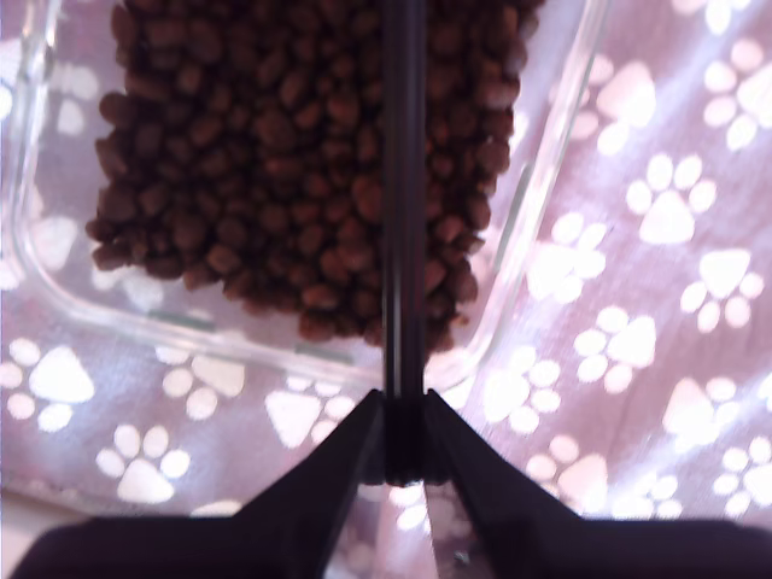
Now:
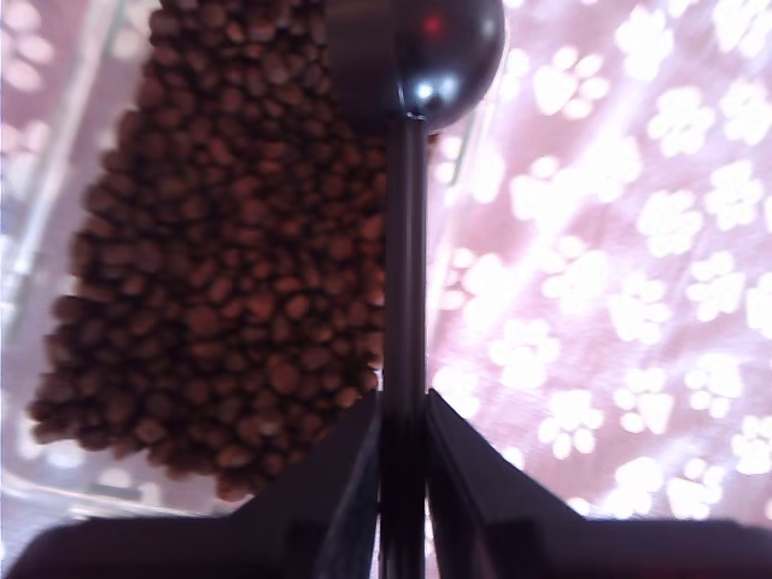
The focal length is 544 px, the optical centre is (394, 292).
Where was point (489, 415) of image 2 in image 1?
[618, 275]
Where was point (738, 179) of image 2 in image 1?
out of view
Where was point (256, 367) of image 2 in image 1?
[339, 192]
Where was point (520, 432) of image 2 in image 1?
[656, 298]
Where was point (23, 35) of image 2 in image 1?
out of view
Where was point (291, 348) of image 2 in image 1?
[381, 168]
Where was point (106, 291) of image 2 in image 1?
[160, 87]
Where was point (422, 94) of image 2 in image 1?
out of view
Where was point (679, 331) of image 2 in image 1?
out of view
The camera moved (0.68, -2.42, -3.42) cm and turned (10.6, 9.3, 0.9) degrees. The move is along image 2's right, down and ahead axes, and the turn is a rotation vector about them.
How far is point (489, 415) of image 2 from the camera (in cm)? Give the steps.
In image 1: (618, 275)
Lens distortion: small
Corrected for the turn = (618, 275) rotated by (-10.6, -9.3, -0.9) degrees = (522, 372)
Shift in y = 372 - 415 = -43 px
Pixels from centre = 372 - 292 = 80 px
Depth = (focal length * move down - pixels from centre * move ahead) / shift = (544 * (-2.42) - 80 * (-3.42)) / (-43) = (-1316.48 - (-273.6)) / (-43) = -1042.88 / (-43) = 24.3 cm
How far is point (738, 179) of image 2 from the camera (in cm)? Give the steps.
In image 1: out of view, so can't triangulate
Estimated depth ~ 27.6 cm
